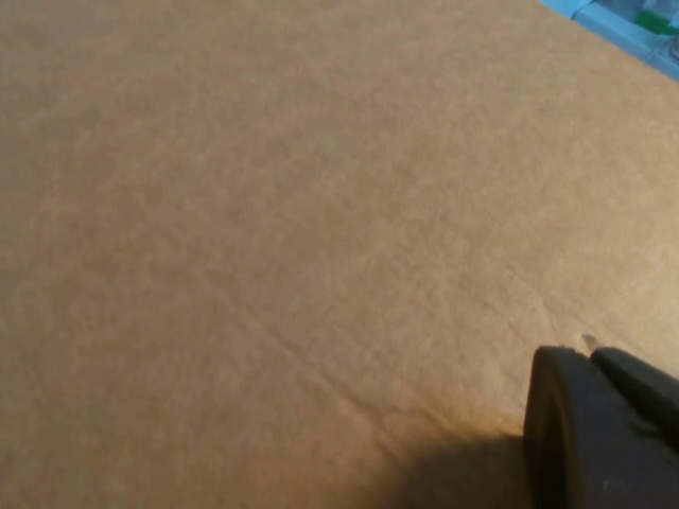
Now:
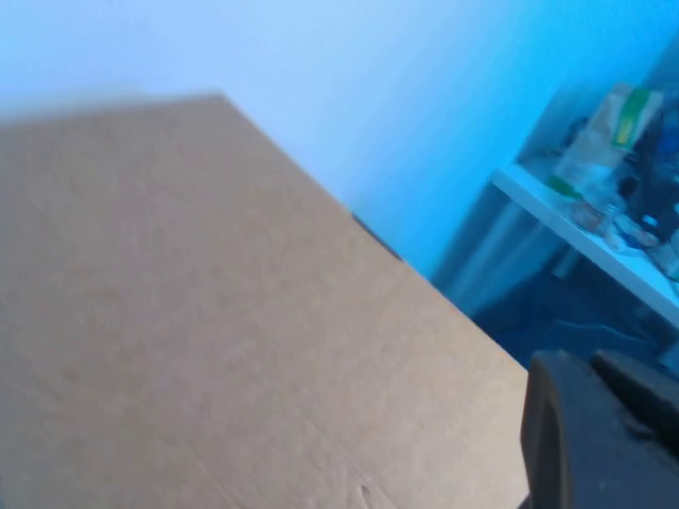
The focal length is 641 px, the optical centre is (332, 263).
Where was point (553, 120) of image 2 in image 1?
out of view
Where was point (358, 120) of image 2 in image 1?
out of view
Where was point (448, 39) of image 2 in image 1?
out of view
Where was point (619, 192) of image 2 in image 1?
out of view
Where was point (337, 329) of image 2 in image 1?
[629, 158]
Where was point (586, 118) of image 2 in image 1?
out of view
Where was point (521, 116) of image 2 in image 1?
out of view
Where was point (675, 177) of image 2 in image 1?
out of view
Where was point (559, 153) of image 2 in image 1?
out of view
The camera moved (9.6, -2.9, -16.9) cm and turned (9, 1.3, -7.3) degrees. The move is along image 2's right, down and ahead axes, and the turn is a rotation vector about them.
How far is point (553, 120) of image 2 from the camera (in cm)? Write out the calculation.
Match in image 1: out of view, so can't triangulate
Depth by eye ≈ 114.0 cm
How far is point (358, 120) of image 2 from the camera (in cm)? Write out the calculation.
Match in image 1: out of view, so can't triangulate
Depth by eye ≈ 75.1 cm
